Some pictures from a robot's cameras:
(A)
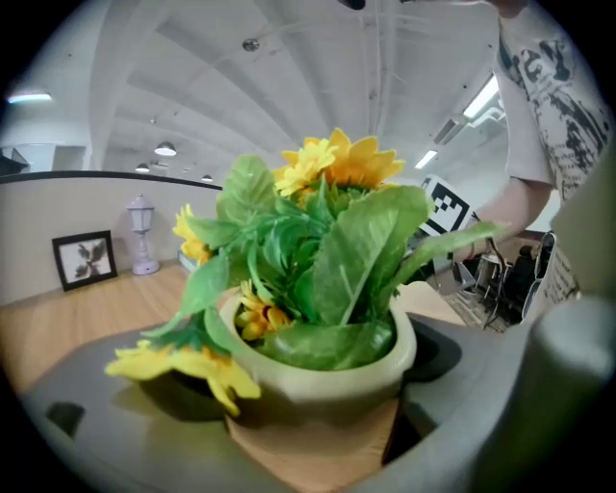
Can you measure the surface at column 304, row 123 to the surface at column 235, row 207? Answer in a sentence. The direct distance between the surface at column 304, row 123 and the surface at column 235, row 207 works out to 4.76 m.
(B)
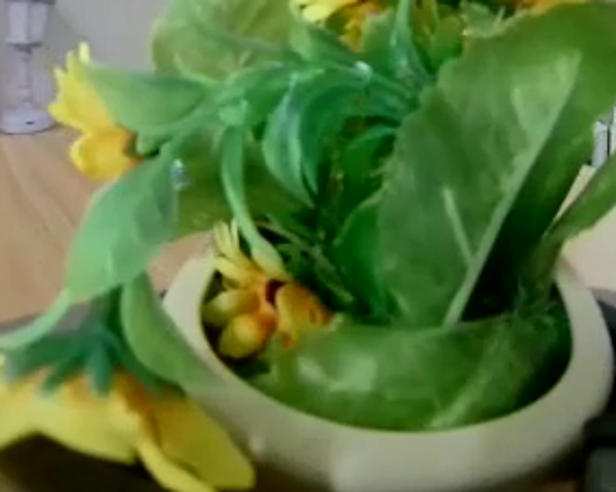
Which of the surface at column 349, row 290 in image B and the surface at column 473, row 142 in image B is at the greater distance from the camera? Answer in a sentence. As for the surface at column 349, row 290 in image B and the surface at column 473, row 142 in image B, the farther away is the surface at column 349, row 290 in image B.
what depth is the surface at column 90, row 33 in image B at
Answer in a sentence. The range from the camera to the surface at column 90, row 33 in image B is 0.38 m.
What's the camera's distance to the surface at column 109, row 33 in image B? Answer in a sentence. The scene depth at the surface at column 109, row 33 in image B is 0.40 m.
